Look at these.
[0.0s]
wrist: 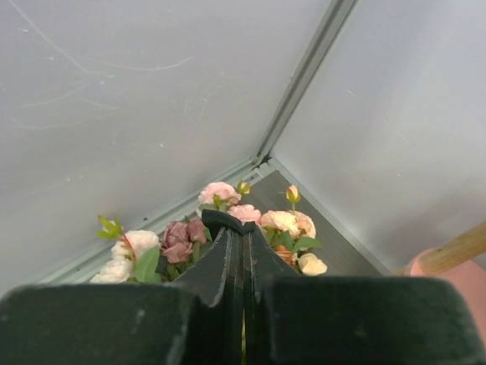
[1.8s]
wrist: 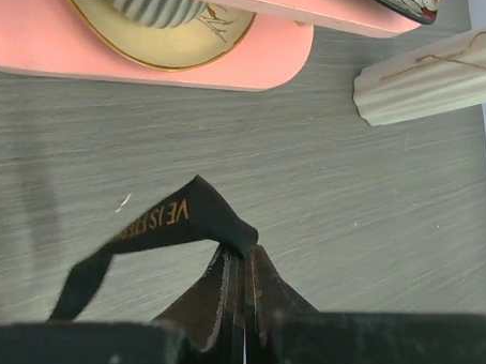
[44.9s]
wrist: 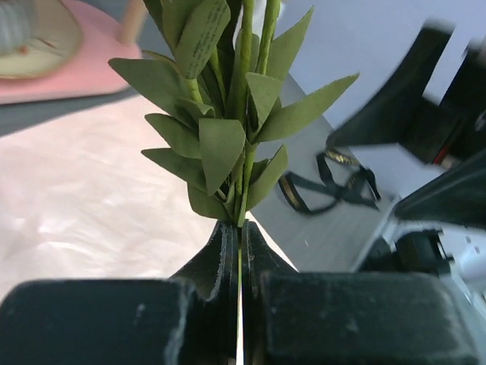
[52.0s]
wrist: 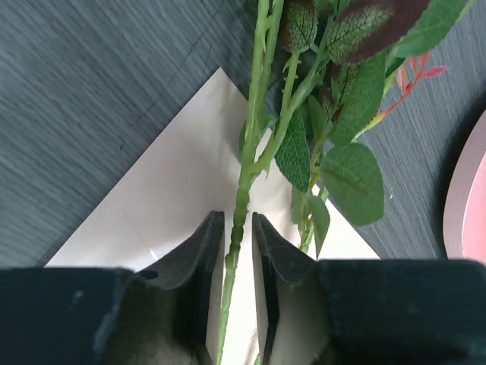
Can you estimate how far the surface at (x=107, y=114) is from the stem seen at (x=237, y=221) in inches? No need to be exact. 3
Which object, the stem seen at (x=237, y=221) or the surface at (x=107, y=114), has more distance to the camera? stem seen at (x=237, y=221)
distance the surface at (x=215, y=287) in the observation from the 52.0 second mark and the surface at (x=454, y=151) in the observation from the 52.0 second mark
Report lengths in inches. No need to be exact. 10
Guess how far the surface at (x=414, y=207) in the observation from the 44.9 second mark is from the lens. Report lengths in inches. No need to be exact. 7
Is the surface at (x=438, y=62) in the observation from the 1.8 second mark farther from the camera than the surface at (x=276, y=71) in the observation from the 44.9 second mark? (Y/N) Y
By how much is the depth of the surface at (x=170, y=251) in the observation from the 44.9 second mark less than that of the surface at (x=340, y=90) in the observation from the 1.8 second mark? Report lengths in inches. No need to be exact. 6
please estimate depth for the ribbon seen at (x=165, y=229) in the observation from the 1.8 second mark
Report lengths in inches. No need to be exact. 6
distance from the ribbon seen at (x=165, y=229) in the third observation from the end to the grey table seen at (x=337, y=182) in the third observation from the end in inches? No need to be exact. 16
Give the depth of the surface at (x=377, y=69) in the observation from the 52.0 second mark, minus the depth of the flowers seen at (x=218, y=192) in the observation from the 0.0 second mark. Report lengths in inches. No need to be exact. -18
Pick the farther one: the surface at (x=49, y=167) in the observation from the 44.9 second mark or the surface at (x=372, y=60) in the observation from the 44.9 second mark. surface at (x=372, y=60) in the observation from the 44.9 second mark
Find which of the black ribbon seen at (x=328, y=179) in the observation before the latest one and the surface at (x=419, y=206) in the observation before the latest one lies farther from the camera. black ribbon seen at (x=328, y=179) in the observation before the latest one
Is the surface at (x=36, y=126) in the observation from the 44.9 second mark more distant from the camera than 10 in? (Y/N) Y
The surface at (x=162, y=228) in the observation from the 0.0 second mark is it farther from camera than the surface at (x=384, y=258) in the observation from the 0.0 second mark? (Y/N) N
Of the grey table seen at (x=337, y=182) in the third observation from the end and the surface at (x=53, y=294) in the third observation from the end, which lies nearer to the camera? surface at (x=53, y=294) in the third observation from the end
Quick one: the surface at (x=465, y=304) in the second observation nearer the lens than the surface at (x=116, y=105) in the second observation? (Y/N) N
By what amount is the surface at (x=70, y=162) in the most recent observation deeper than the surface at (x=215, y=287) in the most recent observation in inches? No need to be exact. 1
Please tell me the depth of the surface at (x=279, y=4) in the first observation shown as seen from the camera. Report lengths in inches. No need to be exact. 17
